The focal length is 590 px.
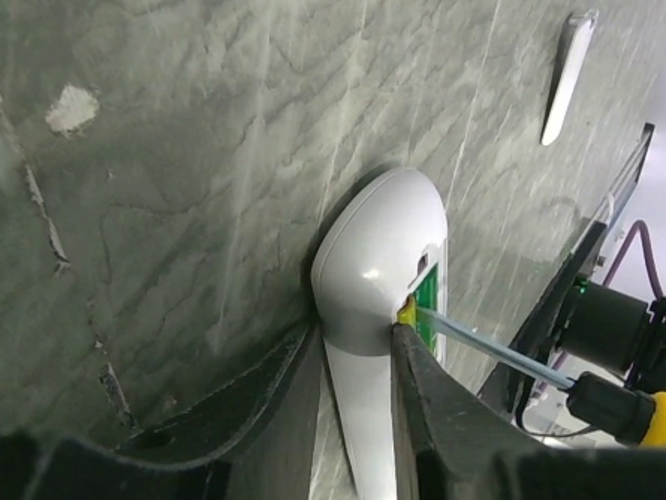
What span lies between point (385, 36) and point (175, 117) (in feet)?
0.201

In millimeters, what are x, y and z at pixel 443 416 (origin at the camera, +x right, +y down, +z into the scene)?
(17, 25, 87)

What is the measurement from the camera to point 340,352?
157 millimetres

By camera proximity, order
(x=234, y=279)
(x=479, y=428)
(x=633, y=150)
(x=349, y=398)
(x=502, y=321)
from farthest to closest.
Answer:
1. (x=633, y=150)
2. (x=502, y=321)
3. (x=349, y=398)
4. (x=234, y=279)
5. (x=479, y=428)

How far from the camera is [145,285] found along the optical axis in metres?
0.102

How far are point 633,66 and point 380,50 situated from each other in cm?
36.1

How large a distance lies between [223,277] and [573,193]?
13.16 inches

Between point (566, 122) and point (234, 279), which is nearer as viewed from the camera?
point (234, 279)

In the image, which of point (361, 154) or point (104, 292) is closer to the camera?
point (104, 292)

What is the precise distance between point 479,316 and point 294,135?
7.87 inches

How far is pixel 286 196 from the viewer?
125mm

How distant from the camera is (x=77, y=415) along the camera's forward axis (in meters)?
0.099

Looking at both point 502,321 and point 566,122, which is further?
point 502,321

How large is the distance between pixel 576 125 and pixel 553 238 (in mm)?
86

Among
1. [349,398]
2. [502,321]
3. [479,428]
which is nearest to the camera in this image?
[479,428]

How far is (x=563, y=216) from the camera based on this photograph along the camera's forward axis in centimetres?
38.3

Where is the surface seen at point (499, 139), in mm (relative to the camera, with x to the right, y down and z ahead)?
(64, -42, 223)

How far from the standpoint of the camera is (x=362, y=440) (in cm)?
18.8

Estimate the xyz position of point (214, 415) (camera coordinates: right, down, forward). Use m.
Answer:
(-0.017, 0.024, 0.086)

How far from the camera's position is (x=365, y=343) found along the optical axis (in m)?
0.150

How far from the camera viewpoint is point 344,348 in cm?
15.4

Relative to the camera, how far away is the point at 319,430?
180mm

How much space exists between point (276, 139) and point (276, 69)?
0.014 metres
